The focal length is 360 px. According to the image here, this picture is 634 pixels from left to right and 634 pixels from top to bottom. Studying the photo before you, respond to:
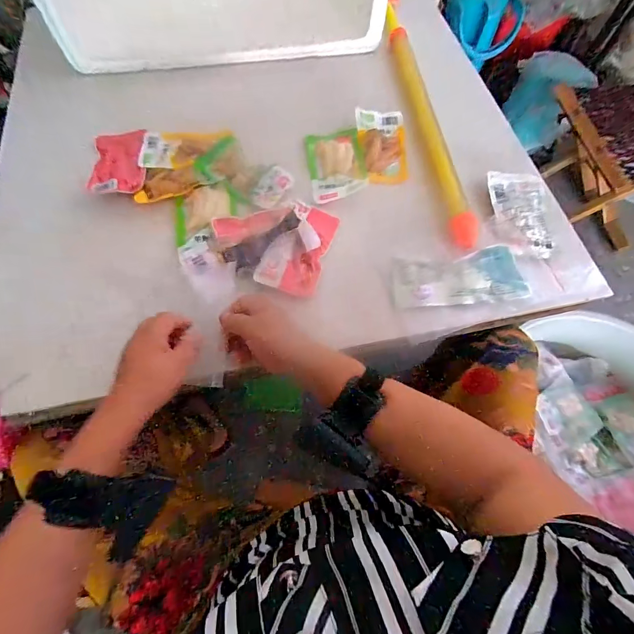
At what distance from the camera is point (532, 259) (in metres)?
0.448

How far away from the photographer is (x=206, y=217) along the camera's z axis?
48.2 cm

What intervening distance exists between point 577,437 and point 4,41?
1.541 meters

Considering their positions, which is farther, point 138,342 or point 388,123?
point 388,123

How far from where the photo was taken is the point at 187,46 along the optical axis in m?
0.651

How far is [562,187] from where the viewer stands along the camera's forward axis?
1.078 metres

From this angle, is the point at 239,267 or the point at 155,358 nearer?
the point at 155,358

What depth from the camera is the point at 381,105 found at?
0.685 metres

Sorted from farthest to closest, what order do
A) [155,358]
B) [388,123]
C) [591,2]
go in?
[591,2], [388,123], [155,358]

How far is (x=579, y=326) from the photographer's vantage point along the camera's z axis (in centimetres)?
84.6

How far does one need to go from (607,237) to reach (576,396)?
56.5cm

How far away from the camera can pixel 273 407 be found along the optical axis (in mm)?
346

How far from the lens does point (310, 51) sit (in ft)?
2.207

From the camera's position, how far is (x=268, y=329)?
0.375 meters

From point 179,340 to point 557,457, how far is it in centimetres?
75.8

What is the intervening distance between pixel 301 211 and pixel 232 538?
0.383 meters

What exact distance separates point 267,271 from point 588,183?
1.052m

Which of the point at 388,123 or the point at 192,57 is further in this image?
the point at 192,57

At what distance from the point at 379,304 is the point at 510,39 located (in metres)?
0.954

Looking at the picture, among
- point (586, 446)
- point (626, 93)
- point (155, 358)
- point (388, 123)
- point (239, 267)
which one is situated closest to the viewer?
point (155, 358)

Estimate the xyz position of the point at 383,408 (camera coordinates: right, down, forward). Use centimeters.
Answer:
(6.1, 8.3, 32.4)

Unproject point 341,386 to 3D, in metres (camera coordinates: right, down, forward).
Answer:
(0.024, 0.067, 0.343)

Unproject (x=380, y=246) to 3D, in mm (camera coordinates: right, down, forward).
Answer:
(85, -94, 477)
